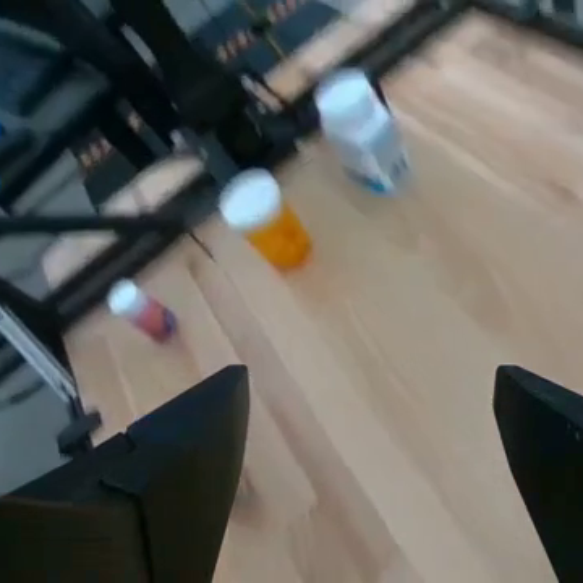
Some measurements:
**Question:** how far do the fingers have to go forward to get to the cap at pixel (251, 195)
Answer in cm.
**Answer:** about 27.6 centimetres

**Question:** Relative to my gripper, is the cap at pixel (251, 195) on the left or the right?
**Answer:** left

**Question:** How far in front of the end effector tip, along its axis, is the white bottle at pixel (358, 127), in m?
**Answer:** about 0.286 metres

